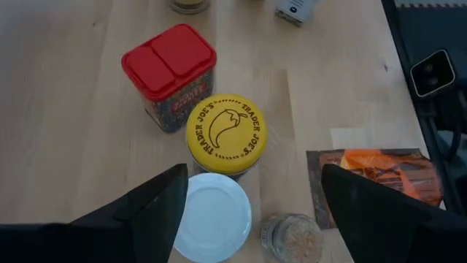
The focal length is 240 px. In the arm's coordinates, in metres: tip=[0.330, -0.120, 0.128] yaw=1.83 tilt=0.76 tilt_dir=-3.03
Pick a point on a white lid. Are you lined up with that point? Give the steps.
White lid: pixel (214, 218)
Going straight down, the gripper lands at: (247, 184)
Gap right in the picture ≈ -0.018 m
Gap up in the picture ≈ -0.018 m
Picture right, in the arm's axes = (cos(yaw), sin(yaw)) = (cos(1.83), sin(1.83)) = (-0.256, 0.967)
Picture up, in the arm's axes = (-sin(yaw), cos(yaw)) = (-0.967, -0.256)
Move = gap right × picture right + gap up × picture up = -0.018 × (-0.256, 0.967) + (-0.018) × (-0.967, -0.256) = (0.022, -0.013) m
Goal = tip + move = (0.330, -0.120) + (0.022, -0.013) = (0.352, -0.133) m
Distance to move = √(0.022² + (-0.013)²) = 0.026 m
Lined up (within 0.02 m)? 0.026 ≥ 0.02, so no
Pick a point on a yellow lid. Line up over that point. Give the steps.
Yellow lid: pixel (226, 134)
Going straight down, the gripper lands at: (247, 184)
Gap right in the picture ≈ -0.013 m
Gap up in the picture ≈ 0.028 m
Picture right, in the arm's axes = (cos(yaw), sin(yaw)) = (cos(1.83), sin(1.83)) = (-0.256, 0.967)
Picture up, in the arm's axes = (-sin(yaw), cos(yaw)) = (-0.967, -0.256)
Move = gap right × picture right + gap up × picture up = -0.013 × (-0.256, 0.967) + 0.028 × (-0.967, -0.256) = (-0.024, -0.020) m
Goal = tip + move = (0.330, -0.120) + (-0.024, -0.020) = (0.306, -0.140) m
Distance to move = √((-0.024)² + (-0.020)²) = 0.031 m
Lined up already (within 0.02 m)? 0.031 ≥ 0.02, so no
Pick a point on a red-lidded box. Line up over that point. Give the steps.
Red-lidded box: pixel (169, 73)
Going straight down, the gripper lands at: (247, 184)
Gap right in the picture ≈ -0.053 m
Gap up in the picture ≈ 0.083 m
Picture right, in the arm's axes = (cos(yaw), sin(yaw)) = (cos(1.83), sin(1.83)) = (-0.256, 0.967)
Picture up, in the arm's axes = (-sin(yaw), cos(yaw)) = (-0.967, -0.256)
Move = gap right × picture right + gap up × picture up = -0.053 × (-0.256, 0.967) + 0.083 × (-0.967, -0.256) = (-0.067, -0.072) m
Goal = tip + move = (0.330, -0.120) + (-0.067, -0.072) = (0.263, -0.192) m
Distance to move = √((-0.067)² + (-0.072)²) = 0.098 m
Lined up already (within 0.02 m)? 0.098 ≥ 0.02, so no
